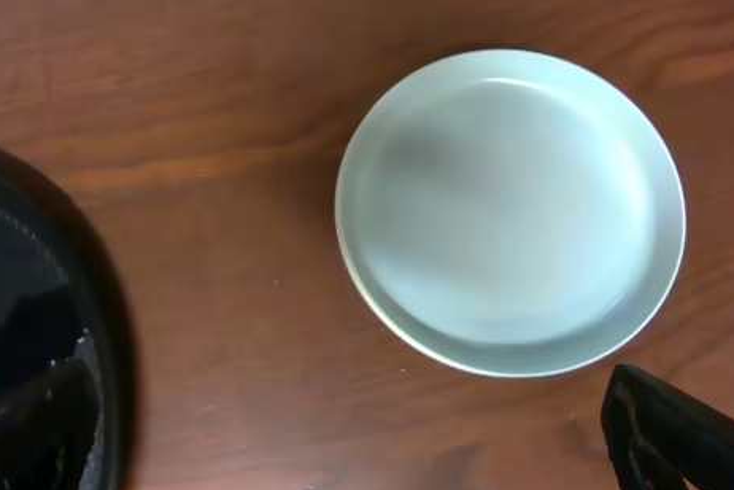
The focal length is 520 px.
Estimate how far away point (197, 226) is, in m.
0.315
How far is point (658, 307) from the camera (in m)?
0.275
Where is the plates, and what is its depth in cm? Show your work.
Location: (510, 209)
Edge pixels: (336, 213), (685, 213)
Apparent span = 685 − 336 = 349 px
Real span ≈ 19.7 cm
Distance = focal length × real span / apparent span = 520 × 19.7 / 349 = 29.4 cm
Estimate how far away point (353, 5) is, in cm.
35.3
